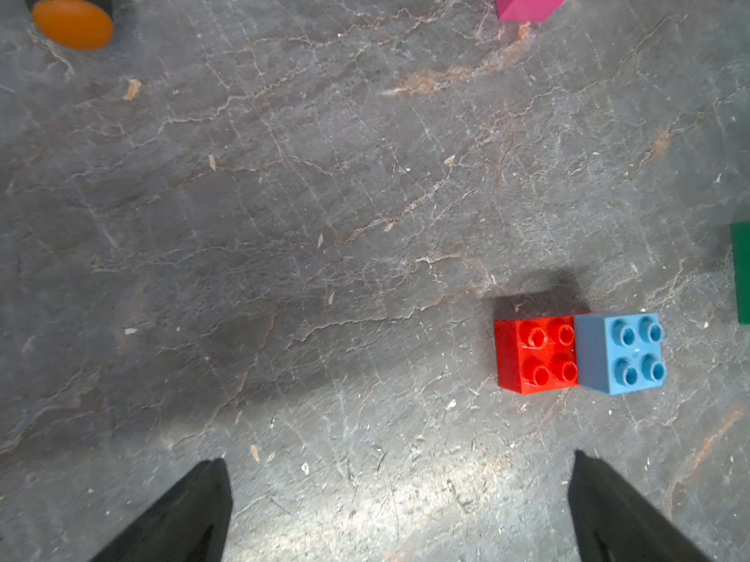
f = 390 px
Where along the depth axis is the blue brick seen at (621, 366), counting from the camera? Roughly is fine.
7 inches.
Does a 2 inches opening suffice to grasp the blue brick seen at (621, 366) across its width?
yes
